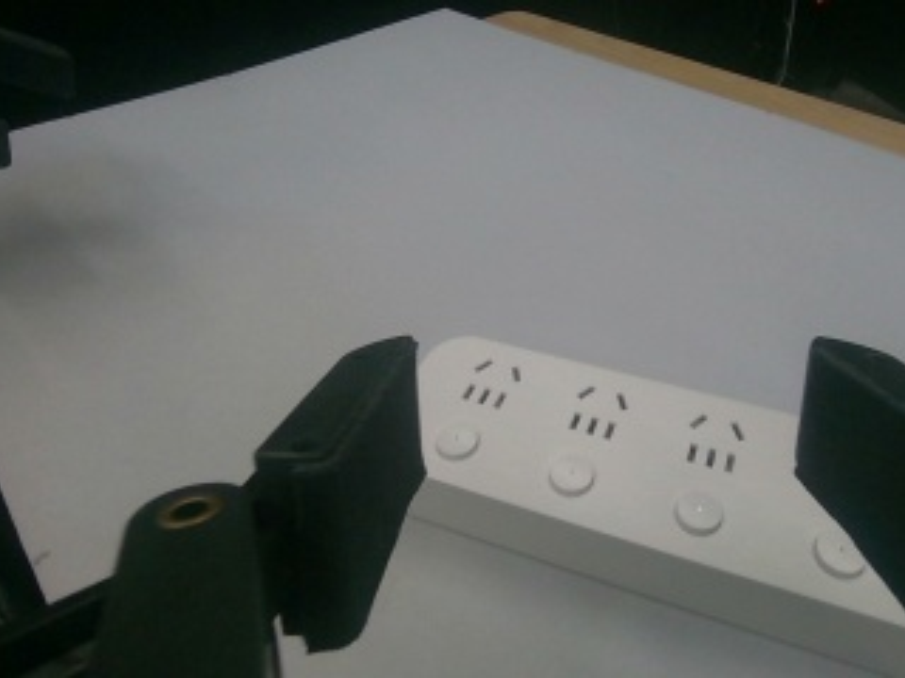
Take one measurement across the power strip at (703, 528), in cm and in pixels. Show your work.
Real size ~ 7.3 cm
Edge pixels: (678, 606), (744, 405)
Size in the image = sqrt((744 - 678)**2 + (606 - 405)**2) = 212 px
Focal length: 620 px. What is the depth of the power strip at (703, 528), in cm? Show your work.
Depth = focal length * real size / size in the image = 620 * 7.3 / 212 = 21.3 cm
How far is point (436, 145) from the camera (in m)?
0.446
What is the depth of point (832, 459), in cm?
9.4
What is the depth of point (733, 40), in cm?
190.7
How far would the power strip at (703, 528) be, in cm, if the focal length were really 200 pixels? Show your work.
Depth = focal length * real size / size in the image = 200 * 7.3 / 212 = 6.9 cm
